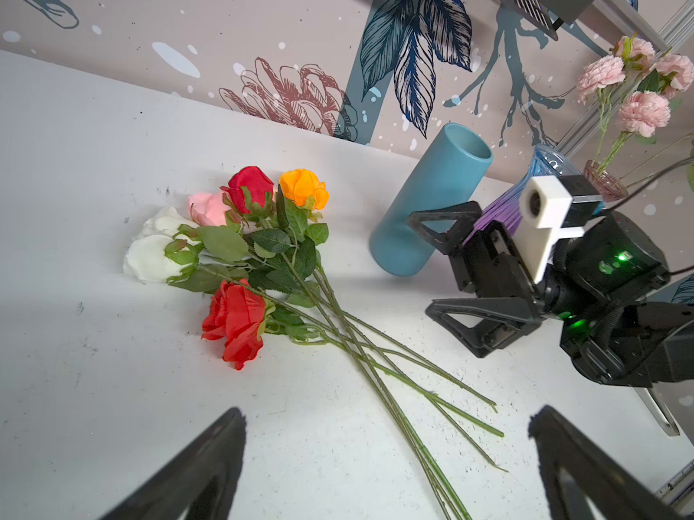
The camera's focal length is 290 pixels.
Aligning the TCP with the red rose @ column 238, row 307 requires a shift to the left.
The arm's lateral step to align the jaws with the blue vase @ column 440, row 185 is seven centimetres right.
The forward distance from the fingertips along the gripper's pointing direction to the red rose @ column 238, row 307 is seventeen centimetres.
